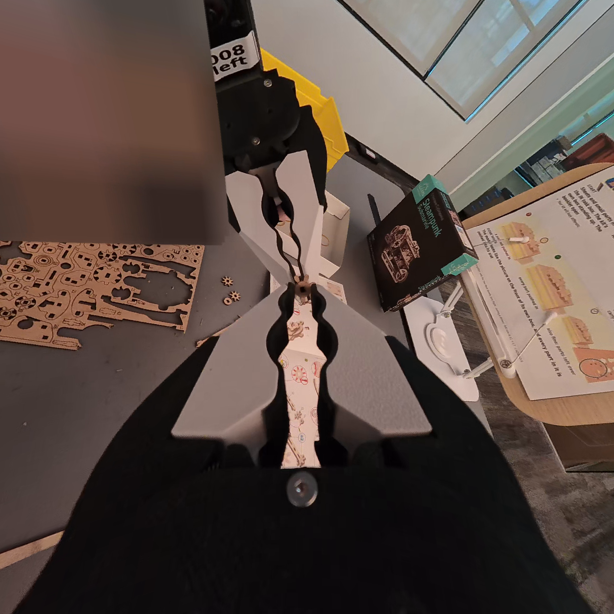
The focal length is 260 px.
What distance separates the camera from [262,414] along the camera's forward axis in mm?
69

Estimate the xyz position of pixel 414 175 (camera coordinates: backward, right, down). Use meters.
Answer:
(-3.260, 1.342, -1.644)

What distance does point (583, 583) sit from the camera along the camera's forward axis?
1.492m

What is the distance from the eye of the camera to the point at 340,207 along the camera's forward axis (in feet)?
1.789

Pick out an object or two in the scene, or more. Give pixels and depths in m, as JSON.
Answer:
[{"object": "kit box", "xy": [422, 246], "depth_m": 0.439}, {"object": "small wooden gear", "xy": [302, 286], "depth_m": 0.166}, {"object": "punched sheet", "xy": [94, 286], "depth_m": 0.261}]

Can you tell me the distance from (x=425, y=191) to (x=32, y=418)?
576 millimetres

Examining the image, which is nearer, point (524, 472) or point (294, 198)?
point (294, 198)

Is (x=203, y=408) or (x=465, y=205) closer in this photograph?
(x=203, y=408)

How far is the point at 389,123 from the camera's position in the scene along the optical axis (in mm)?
2725

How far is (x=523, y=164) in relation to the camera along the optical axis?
2.934m

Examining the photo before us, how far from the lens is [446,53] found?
233.5 cm

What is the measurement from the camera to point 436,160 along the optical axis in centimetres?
312.6

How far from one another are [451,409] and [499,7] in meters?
3.543

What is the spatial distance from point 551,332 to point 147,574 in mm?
458

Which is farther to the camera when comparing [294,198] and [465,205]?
[465,205]

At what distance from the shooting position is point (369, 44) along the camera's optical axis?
86.22 inches

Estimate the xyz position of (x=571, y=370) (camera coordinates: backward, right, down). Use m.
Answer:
(-0.317, 0.323, 0.078)

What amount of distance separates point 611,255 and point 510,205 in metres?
0.153
